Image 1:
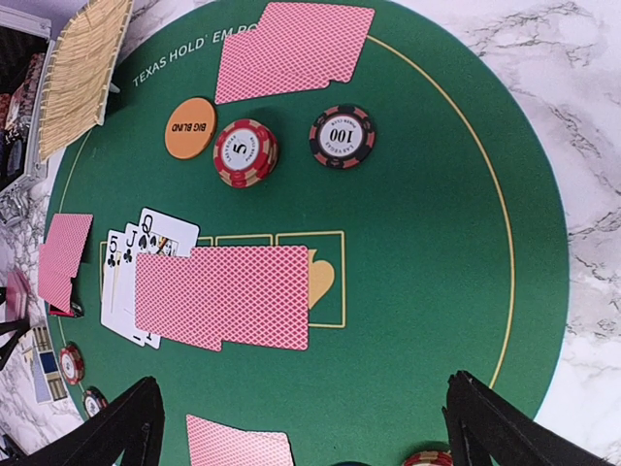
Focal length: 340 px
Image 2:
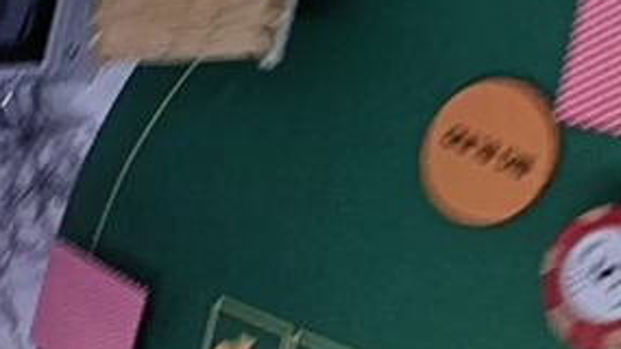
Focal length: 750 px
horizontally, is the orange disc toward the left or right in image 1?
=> left
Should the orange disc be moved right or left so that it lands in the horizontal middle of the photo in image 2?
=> left
